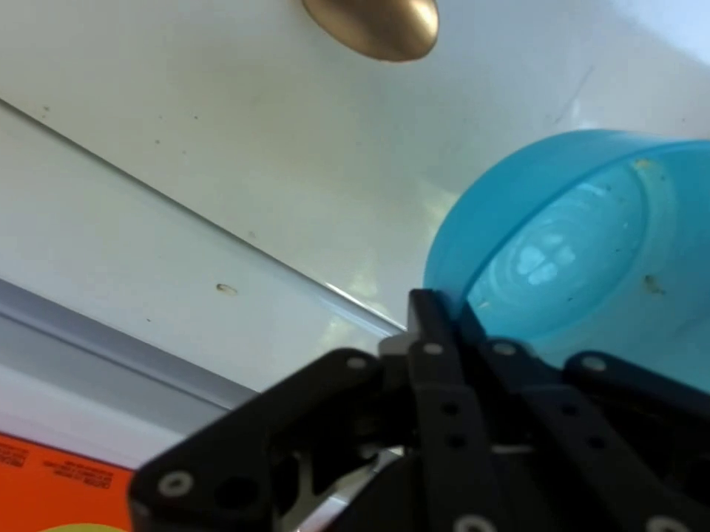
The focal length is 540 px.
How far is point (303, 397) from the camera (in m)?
0.107
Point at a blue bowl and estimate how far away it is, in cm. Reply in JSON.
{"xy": [619, 242], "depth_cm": 19.8}
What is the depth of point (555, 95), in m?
0.218
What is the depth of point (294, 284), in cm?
27.3
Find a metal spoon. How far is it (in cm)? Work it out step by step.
Position in the image: (386, 28)
Endpoints: (326, 31), (437, 31)
Size in pixels = 437 − 326 = 111 px
Physical size ≈ 3.7 cm
Distance = focal length × physical size ÷ size in pixels = 540 × 3.7 ÷ 111 = 18.0 cm
